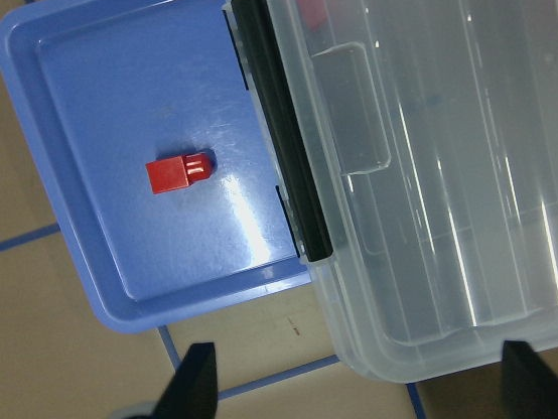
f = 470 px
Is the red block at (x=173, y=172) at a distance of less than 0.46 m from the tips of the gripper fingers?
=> Yes.
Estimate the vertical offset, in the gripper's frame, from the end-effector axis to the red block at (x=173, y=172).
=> 0.032 m up.
